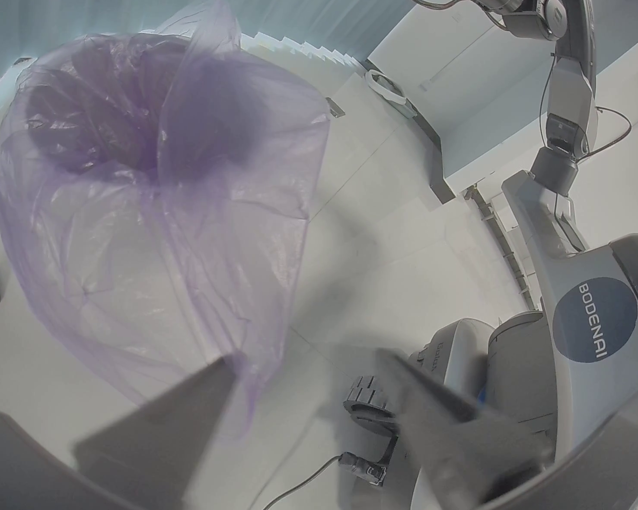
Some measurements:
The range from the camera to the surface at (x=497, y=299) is 122.1 cm.
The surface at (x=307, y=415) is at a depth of 34.1 cm.
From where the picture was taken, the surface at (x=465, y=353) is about 28.8 cm away.
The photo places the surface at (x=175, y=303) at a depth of 27.8 cm.
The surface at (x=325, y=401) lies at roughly 37.0 cm from the camera.
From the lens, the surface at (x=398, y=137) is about 116.3 cm away.
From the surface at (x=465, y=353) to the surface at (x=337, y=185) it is 51.4 cm.
